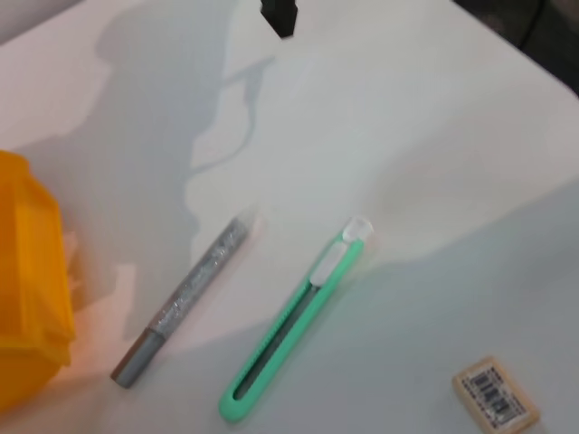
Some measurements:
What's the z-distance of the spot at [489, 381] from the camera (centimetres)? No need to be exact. about 24 cm
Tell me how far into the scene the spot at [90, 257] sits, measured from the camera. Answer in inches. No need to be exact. about 14 in
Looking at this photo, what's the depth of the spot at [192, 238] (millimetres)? about 344 mm
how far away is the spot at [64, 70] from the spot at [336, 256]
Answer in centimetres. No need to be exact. about 32 cm
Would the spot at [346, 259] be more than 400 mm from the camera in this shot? no
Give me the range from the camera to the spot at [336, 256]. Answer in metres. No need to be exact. about 0.31 m
